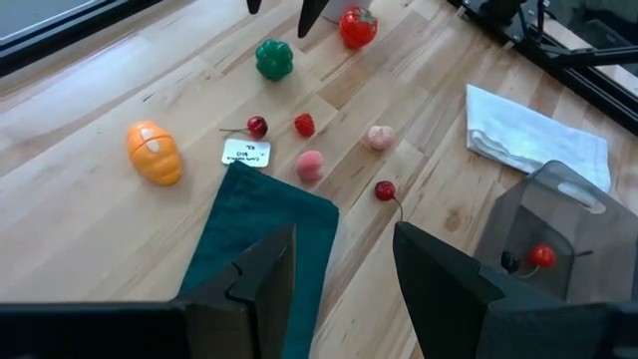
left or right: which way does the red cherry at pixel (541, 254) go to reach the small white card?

left

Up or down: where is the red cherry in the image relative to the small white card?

down

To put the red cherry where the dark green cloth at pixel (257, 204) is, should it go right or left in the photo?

left

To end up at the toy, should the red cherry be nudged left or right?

left

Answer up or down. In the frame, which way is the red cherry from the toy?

down

